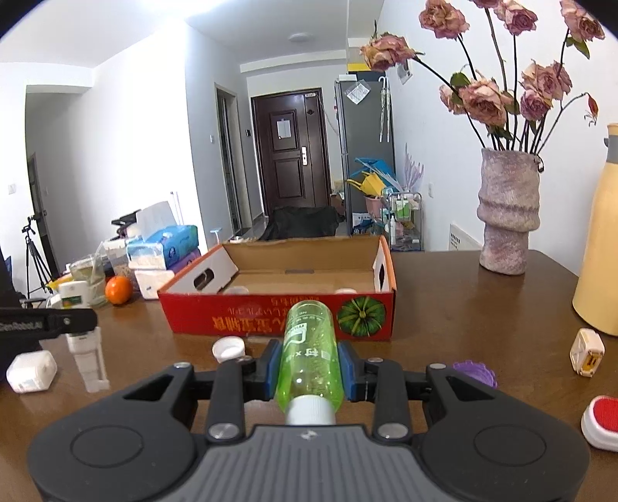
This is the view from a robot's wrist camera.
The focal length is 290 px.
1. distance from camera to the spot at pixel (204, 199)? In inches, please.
110.1 in
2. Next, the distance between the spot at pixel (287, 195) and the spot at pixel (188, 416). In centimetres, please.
484.9 cm
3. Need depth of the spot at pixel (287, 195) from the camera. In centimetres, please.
469.1 cm
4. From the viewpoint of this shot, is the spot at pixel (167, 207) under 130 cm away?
yes
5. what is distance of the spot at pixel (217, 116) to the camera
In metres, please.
2.993 m
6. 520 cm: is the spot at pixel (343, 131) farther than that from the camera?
no
